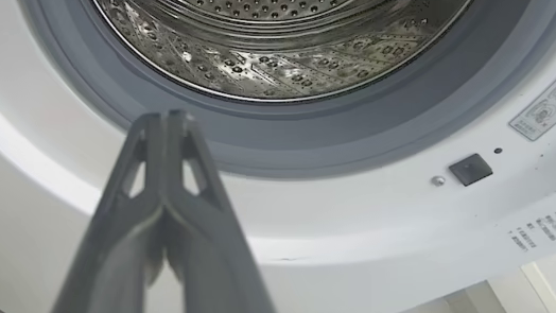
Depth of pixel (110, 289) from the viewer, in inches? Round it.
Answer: Close to 3 in.
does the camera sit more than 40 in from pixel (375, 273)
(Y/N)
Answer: N
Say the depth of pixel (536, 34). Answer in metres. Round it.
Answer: Its depth is about 0.34 m.
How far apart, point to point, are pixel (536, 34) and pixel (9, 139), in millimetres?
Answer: Straight line: 371 mm.
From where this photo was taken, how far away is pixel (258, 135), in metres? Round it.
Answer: The camera is 0.42 m from pixel (258, 135).
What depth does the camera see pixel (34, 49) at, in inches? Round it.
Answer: It's roughly 14 in from the lens.
